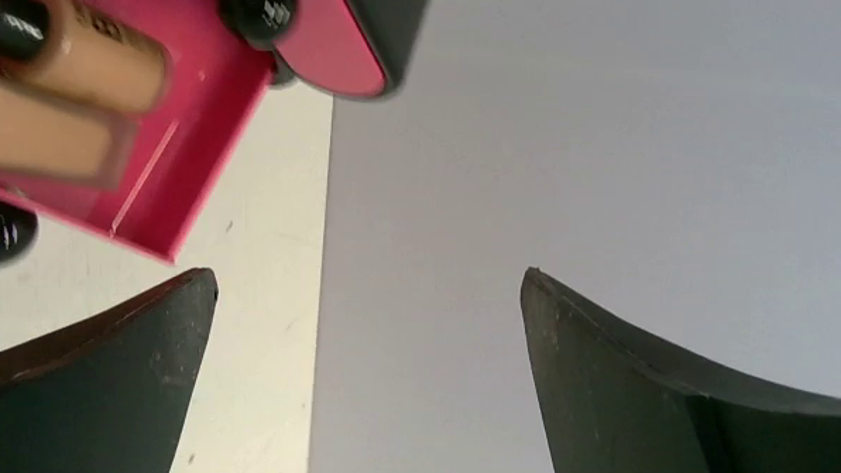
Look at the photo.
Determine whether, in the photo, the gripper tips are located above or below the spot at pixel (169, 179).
below

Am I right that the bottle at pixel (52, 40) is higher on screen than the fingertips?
yes

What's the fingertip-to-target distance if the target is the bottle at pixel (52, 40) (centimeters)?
14.3

